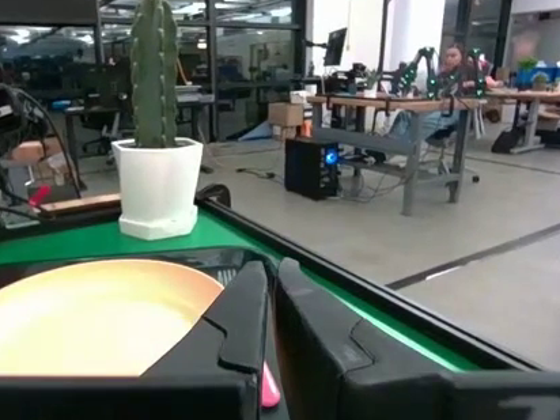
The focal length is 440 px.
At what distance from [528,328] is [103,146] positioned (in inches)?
161.51

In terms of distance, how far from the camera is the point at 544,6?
5646 mm

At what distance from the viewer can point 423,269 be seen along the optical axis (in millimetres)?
2588

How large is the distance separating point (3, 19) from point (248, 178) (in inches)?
113.81

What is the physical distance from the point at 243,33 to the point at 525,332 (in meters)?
4.575

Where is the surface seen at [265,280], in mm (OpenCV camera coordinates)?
(-3, 15, 93)

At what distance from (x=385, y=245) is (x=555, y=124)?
12.403ft

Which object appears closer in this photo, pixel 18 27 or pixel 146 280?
pixel 146 280

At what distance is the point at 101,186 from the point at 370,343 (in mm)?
3979

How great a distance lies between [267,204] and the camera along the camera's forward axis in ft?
12.098

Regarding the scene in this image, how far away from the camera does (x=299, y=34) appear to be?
5748mm

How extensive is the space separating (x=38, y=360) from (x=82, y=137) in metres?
4.640

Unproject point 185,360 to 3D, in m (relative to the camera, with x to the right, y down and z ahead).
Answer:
(-0.013, 0.021, 0.061)

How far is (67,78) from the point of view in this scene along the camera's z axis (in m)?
4.364

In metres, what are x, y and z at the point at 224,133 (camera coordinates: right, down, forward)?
(-0.710, -0.967, 5.604)

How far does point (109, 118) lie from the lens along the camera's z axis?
453.8 cm

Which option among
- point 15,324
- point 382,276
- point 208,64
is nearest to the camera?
point 15,324

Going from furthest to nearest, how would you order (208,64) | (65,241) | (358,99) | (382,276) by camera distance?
1. (208,64)
2. (358,99)
3. (382,276)
4. (65,241)

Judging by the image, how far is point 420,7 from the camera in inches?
168.36

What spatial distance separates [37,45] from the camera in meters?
4.181

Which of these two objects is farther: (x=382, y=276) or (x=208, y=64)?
(x=208, y=64)

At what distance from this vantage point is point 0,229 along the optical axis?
25.12 inches

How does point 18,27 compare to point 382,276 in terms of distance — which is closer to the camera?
point 382,276
